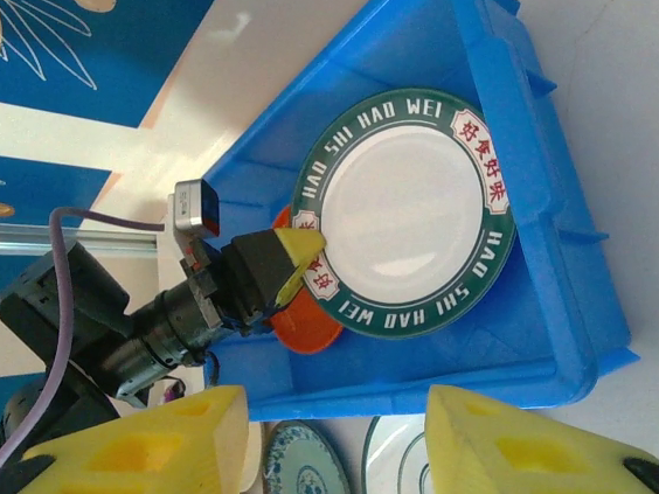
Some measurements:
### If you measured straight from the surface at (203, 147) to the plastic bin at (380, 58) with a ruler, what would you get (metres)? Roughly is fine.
The plastic bin at (380, 58) lies at a distance from the surface at (203, 147) of about 0.38 metres.

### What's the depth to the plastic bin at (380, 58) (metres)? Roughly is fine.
Relative to the camera, the plastic bin at (380, 58) sits at a depth of 0.32 metres.

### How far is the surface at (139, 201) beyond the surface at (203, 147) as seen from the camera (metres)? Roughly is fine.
Compared with the surface at (203, 147), the surface at (139, 201) is farther from the lens by 0.14 metres.

